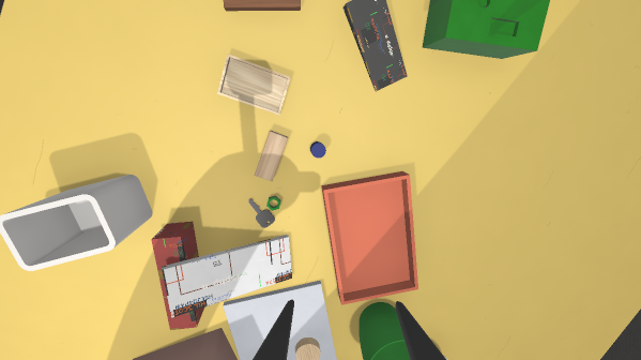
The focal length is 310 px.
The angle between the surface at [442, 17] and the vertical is 0 deg.
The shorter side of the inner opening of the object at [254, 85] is 1.5 inches.
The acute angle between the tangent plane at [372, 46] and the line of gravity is 81 deg.
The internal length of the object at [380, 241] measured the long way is 6.1 inches.
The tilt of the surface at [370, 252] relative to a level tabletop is 0 deg.
